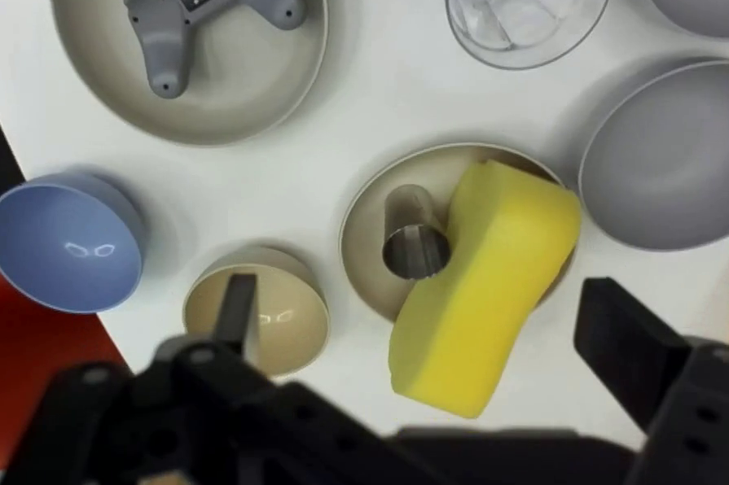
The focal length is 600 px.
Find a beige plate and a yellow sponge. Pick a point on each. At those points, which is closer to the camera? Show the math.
Beige plate: at (366, 238), depth ≈ 61.5 cm
Yellow sponge: at (489, 282), depth ≈ 47.7 cm
Depths: 47.7 < 61.5
Answer: yellow sponge
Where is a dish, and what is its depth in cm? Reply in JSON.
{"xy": [237, 95], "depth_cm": 54.1}
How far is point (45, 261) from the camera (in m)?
0.62
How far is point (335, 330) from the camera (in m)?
0.70
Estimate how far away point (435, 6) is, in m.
0.50
